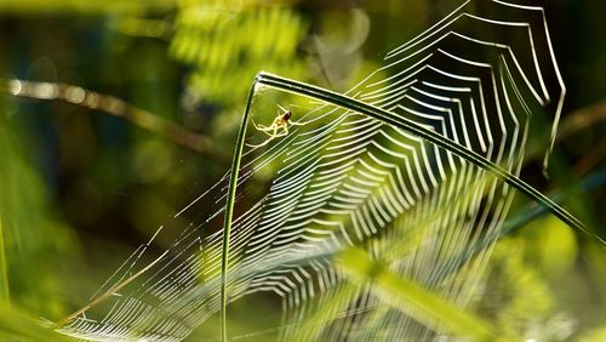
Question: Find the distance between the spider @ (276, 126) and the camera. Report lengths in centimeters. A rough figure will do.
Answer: 54cm

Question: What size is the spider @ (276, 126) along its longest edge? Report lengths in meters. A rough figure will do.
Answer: 0.02m

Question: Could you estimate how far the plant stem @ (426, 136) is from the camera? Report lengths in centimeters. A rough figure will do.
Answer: 40cm

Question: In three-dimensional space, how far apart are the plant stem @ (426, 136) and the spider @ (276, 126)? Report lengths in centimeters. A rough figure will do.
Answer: 14cm

